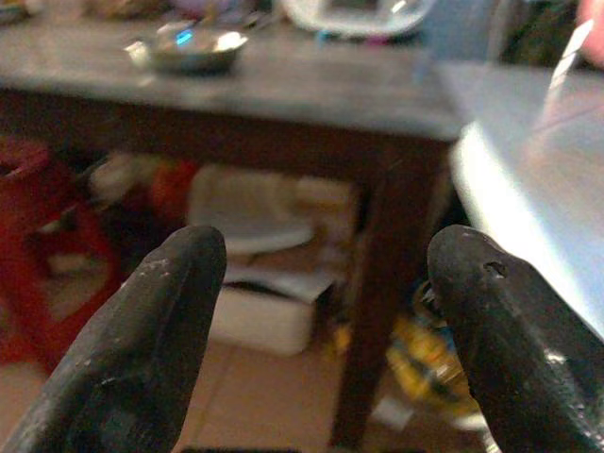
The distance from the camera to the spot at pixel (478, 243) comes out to 0.087 metres.
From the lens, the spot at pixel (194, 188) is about 0.968 metres away.
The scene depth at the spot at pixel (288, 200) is 0.947 metres.
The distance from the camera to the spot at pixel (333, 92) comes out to 0.390 metres.
